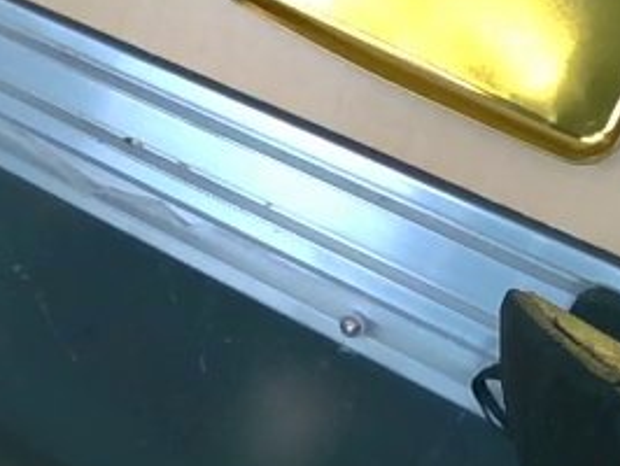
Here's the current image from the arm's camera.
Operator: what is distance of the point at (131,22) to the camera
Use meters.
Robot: 0.417 meters
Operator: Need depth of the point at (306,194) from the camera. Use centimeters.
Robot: 40.6 centimeters
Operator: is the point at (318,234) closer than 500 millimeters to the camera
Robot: Yes
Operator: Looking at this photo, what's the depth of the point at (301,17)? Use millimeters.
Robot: 374 millimeters
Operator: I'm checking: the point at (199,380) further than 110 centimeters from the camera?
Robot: No
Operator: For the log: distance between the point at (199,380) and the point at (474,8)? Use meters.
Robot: 0.232 meters
